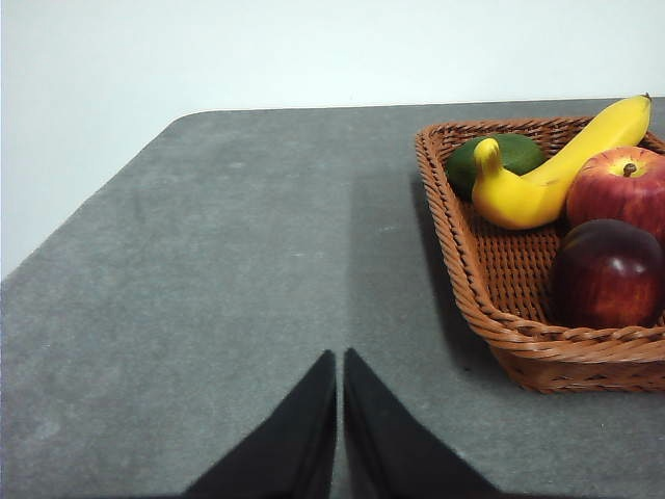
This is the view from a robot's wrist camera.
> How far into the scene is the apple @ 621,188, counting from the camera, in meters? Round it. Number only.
0.30
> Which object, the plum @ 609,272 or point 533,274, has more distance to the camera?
point 533,274
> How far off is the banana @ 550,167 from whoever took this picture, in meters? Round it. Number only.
0.36
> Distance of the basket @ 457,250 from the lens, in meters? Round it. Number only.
0.27
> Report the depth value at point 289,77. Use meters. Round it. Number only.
0.69
